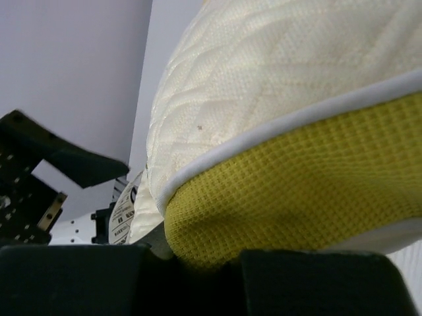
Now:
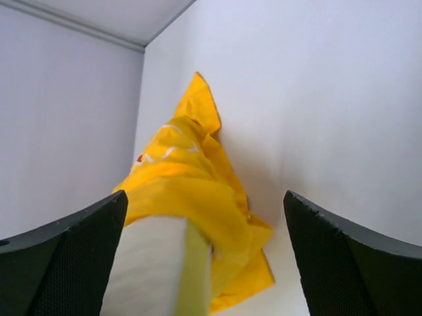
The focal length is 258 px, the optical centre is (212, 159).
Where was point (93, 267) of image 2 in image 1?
on the gripper
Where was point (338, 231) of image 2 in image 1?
on the gripper
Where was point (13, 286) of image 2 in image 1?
on the gripper
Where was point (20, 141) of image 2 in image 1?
[20, 21]
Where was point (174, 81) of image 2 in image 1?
out of view
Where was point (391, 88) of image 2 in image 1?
out of view
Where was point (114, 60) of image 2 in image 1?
out of view
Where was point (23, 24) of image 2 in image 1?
out of view
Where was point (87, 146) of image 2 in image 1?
[94, 43]
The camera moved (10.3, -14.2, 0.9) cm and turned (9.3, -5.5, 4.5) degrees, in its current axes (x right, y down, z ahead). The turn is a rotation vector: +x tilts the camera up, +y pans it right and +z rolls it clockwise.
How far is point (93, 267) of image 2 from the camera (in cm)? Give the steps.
Match in image 1: it moves with the camera, so can't triangulate
Estimated depth ~ 10.6 cm
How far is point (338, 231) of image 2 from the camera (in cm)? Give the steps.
Match in image 1: it moves with the camera, so can't triangulate
Estimated depth ~ 8.9 cm
